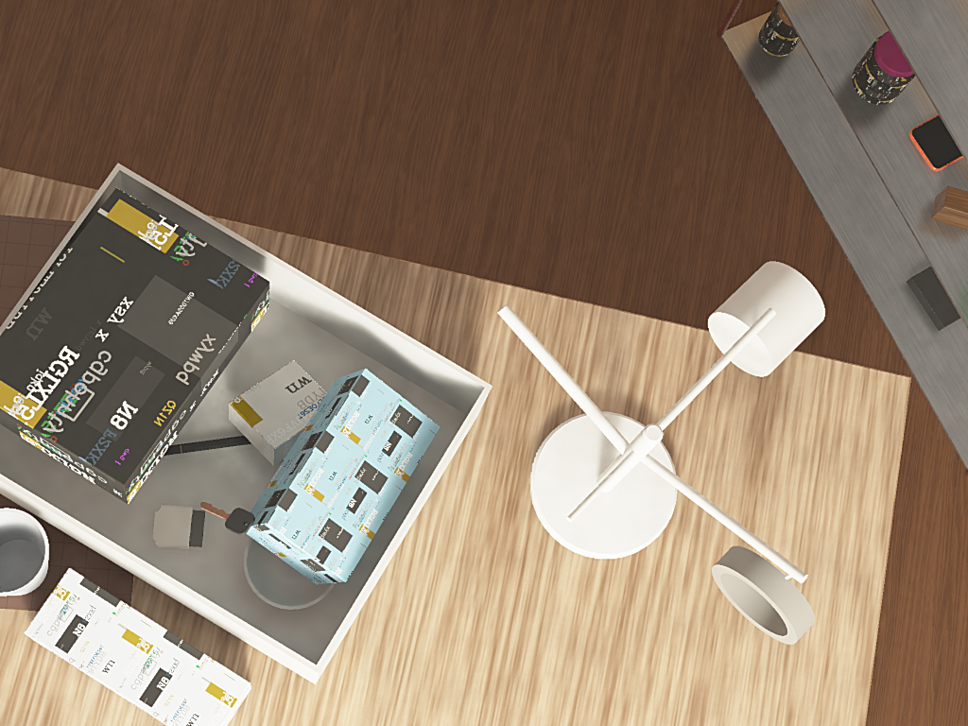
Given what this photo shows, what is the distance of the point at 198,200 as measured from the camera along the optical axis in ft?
8.59

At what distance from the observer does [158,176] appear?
2.62 meters

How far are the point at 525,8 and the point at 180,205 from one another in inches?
53.94

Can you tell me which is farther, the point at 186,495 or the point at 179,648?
the point at 186,495

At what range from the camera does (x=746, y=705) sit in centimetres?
158.9

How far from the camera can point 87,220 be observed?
1.52m

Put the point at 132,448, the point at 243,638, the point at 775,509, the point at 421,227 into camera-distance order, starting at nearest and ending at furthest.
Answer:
the point at 132,448, the point at 243,638, the point at 775,509, the point at 421,227

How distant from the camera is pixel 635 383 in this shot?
166.2 cm

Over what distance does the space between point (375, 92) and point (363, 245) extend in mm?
264

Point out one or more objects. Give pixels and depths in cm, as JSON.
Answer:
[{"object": "mug", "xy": [780, 330], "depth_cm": 152.2}]

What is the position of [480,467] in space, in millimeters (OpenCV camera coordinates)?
(-3, 101, 1620)

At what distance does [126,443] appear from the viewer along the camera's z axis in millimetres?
1425

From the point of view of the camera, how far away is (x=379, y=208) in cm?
265.2

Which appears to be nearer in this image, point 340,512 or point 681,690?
point 340,512

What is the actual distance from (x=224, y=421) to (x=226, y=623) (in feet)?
0.69

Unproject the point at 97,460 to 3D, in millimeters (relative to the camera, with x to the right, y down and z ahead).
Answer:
(-328, 83, 1417)

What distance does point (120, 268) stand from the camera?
4.849 ft

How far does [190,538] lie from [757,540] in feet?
1.73
